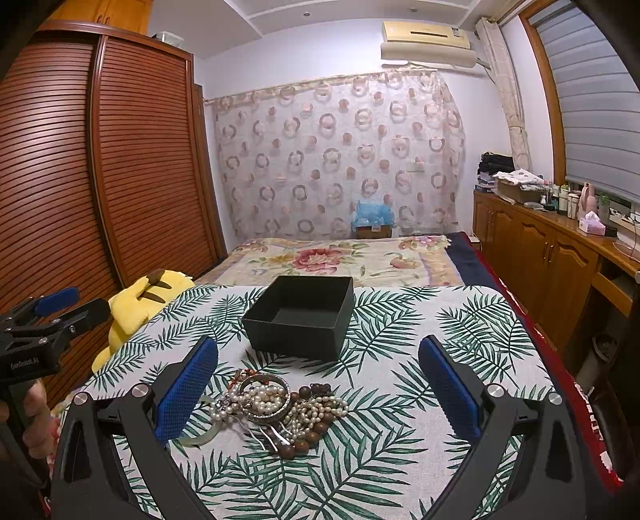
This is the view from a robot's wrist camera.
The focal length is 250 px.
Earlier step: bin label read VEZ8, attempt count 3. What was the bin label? VEZ8
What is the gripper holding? The gripper isn't holding anything; its jaws are open.
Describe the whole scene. A bedroom is seen from behind an open gripper with blue pads, facing a bed covered in a leaf-print cloth. A black box and a pile of beaded jewelry sit on the bed. A slatted wooden wardrobe stands on the left, wooden cabinets line the right, and a patterned curtain hangs at the back under an air conditioner.
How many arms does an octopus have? Eight arms
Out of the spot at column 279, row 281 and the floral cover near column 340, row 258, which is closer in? The spot at column 279, row 281.
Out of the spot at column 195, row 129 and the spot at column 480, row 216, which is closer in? The spot at column 195, row 129.
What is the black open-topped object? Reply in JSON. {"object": "box"}
